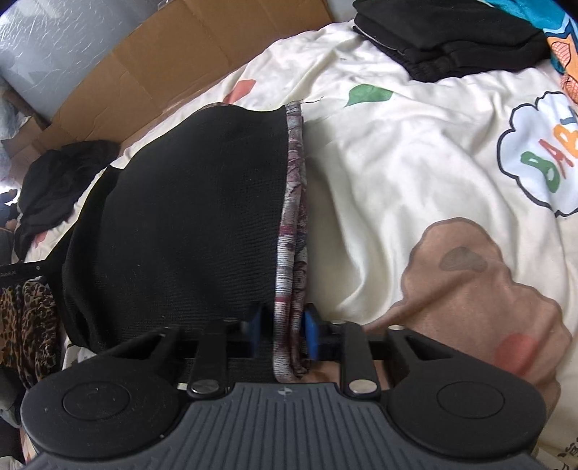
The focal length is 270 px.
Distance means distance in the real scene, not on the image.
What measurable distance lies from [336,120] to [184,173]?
0.512 feet

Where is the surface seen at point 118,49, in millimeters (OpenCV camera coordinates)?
(-370, -430, 383)

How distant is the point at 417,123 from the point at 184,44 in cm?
49.6

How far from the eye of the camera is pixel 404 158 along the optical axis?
0.643 ft

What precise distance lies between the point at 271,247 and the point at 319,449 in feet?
0.36

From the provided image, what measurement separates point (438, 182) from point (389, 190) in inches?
1.54

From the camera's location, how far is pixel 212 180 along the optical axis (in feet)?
0.60

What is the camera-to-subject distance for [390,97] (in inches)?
8.95

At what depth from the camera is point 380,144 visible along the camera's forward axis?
214 mm

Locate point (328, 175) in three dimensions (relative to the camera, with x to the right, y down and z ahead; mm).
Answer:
(36, -59, 220)

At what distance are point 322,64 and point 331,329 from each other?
13.29 inches

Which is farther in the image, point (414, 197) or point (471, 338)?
point (414, 197)

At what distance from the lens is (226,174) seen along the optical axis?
0.599 ft

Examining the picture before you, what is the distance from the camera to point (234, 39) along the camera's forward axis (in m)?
0.42

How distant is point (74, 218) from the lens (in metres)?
0.45

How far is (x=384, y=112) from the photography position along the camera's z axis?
0.23m

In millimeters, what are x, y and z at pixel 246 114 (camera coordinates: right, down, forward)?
(-39, -129, 242)

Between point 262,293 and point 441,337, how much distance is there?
106 millimetres

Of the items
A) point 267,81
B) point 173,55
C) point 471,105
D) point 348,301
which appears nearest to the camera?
point 348,301

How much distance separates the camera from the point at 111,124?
0.55m

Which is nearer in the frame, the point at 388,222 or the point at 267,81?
the point at 388,222

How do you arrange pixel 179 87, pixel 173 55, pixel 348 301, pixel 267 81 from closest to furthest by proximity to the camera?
pixel 348 301 → pixel 267 81 → pixel 173 55 → pixel 179 87

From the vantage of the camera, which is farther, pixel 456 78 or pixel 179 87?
pixel 179 87
